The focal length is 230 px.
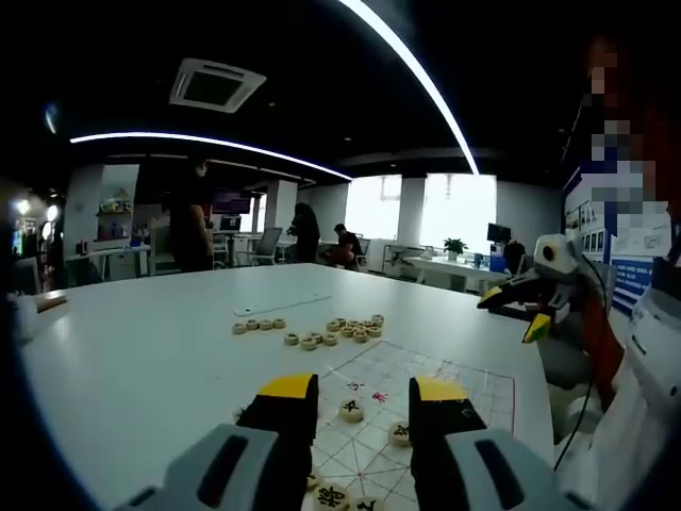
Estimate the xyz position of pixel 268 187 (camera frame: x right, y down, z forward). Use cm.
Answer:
(-268.0, -266.5, 609.3)

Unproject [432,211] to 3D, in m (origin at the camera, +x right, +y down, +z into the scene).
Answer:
(1.698, -1.438, 4.696)

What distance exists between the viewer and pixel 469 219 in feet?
13.84

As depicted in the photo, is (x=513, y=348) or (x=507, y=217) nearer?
(x=513, y=348)

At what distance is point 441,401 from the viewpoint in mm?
77

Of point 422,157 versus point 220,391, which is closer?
point 220,391

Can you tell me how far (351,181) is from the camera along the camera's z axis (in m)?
5.91

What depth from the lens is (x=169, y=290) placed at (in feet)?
1.72

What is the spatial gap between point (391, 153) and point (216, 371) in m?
4.87

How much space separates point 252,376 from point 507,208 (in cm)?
495.2

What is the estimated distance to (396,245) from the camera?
506.3cm

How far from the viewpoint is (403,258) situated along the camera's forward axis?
491.4cm

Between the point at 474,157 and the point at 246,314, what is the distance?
4.17 m

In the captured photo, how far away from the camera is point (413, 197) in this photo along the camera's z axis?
4938 mm

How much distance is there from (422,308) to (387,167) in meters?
5.32

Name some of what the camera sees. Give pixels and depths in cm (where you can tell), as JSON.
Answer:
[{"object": "board", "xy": [479, 392], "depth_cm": 24.3}, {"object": "white table", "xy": [138, 362]}]

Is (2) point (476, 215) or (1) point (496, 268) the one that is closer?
(1) point (496, 268)

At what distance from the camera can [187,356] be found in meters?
0.25
